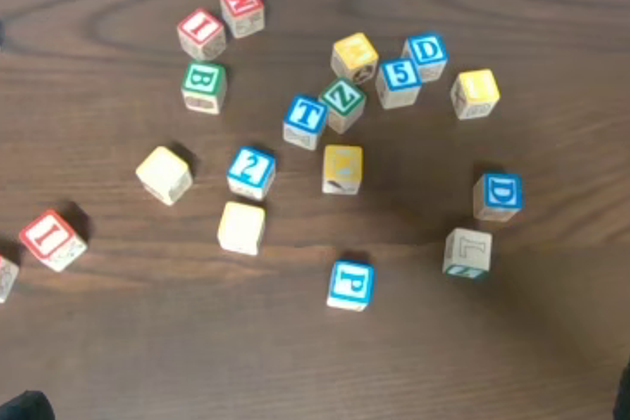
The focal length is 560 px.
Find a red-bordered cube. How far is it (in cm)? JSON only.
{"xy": [50, 238], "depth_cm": 41.1}
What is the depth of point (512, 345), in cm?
44.9
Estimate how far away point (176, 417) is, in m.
0.41
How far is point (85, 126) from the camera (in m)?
0.48
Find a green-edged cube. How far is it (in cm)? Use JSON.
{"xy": [203, 81], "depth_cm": 46.3}
